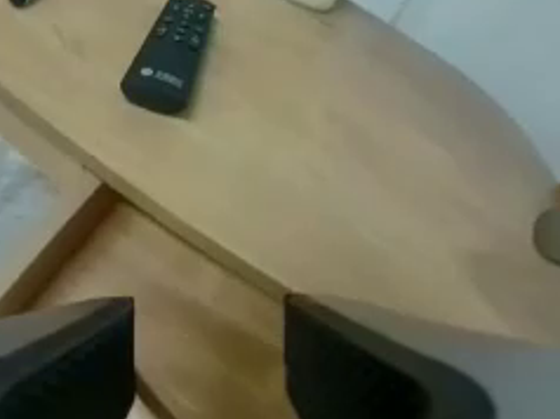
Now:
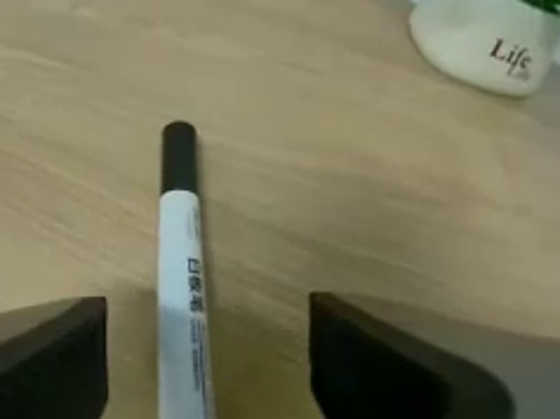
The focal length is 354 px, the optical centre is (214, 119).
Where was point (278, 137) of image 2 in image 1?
out of view
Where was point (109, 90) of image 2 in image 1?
out of view
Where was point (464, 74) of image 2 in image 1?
out of view
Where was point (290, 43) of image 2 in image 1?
out of view
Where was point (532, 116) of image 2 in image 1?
[314, 17]
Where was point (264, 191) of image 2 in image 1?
out of view
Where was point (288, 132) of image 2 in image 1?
out of view
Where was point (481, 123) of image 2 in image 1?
out of view
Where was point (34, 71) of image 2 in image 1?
out of view
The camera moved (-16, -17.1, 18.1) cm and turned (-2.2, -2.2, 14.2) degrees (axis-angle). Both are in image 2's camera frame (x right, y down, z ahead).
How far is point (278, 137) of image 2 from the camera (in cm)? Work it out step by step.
In image 1: out of view, so can't triangulate
Depth ≈ 18.3 cm
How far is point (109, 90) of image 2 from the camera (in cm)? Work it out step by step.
In image 1: out of view, so can't triangulate
Depth ≈ 19.2 cm
